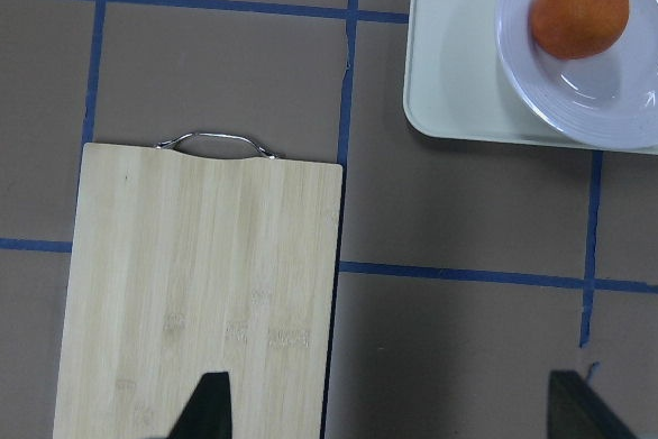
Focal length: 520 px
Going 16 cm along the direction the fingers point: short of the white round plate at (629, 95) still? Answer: Yes.
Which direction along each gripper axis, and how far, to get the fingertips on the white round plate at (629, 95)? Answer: Go 258 mm right, 119 mm up and 345 mm forward.
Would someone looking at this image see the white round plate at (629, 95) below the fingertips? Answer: No.
